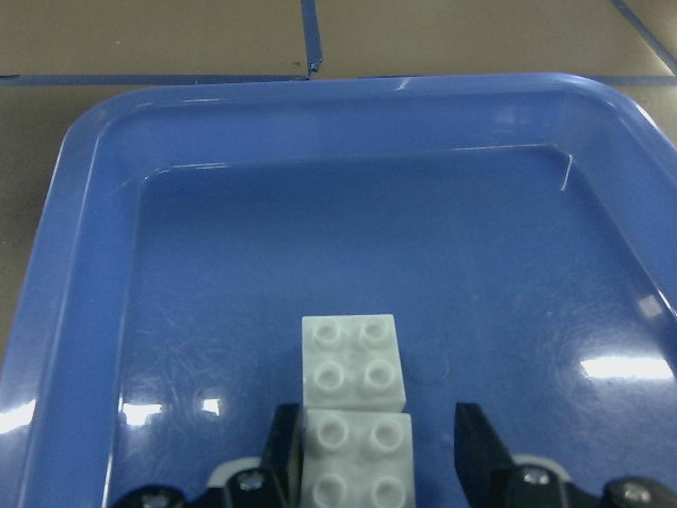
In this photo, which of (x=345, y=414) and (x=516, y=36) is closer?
(x=345, y=414)

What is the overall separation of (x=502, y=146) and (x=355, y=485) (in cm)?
19.4

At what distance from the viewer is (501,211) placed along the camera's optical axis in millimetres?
235

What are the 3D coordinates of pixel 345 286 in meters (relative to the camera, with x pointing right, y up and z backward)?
(0.003, -0.013, -0.205)

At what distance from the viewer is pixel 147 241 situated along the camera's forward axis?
214 mm

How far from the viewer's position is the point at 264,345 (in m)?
0.188

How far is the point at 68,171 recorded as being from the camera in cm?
19.8

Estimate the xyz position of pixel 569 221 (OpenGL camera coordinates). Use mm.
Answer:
(109, 15, -233)

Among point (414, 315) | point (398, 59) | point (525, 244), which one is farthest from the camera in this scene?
point (398, 59)

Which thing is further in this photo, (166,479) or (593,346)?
(593,346)

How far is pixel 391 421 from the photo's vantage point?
151 millimetres

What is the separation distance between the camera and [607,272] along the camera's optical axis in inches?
8.51

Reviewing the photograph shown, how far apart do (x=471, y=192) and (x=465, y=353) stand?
88mm

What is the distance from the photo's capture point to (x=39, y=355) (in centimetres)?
15.2

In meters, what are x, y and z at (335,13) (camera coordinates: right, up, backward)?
(-0.002, 0.167, -0.344)

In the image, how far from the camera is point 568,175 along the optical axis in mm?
252

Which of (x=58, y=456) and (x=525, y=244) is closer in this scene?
(x=58, y=456)

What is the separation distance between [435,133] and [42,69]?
0.749 feet

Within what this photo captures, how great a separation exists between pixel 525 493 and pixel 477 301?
0.106 metres

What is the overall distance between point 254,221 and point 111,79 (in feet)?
0.457

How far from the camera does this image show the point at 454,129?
25.5cm

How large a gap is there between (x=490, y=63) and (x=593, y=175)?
0.374 ft

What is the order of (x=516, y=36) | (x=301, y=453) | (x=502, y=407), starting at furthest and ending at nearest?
(x=516, y=36) > (x=502, y=407) > (x=301, y=453)
